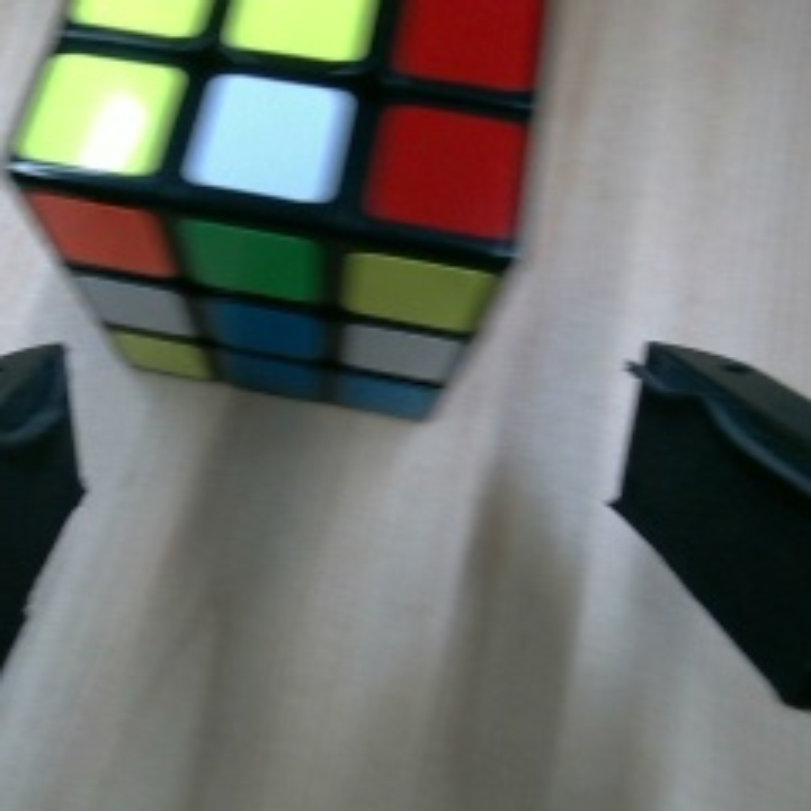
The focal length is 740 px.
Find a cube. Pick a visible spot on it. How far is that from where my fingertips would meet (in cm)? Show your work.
Where the fingertips would meet: at (366, 418), depth ≈ 11.2 cm
Cube: at (278, 187), depth ≈ 7.1 cm
Forward = object depth - fingertip depth = 7.1 - 11.2 = -4.1 cm
Right of the fingertips ≈ -1.2 cm
Down from the fingertips ≈ -2.3 cm
Straight-line distance = √(forward² + right² + down²) = √((-4.1)² + (-1.2)² + (-2.3)²) = 4.9 cm
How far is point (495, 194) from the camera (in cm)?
7.6
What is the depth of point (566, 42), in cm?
15.2
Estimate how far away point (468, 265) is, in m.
0.077
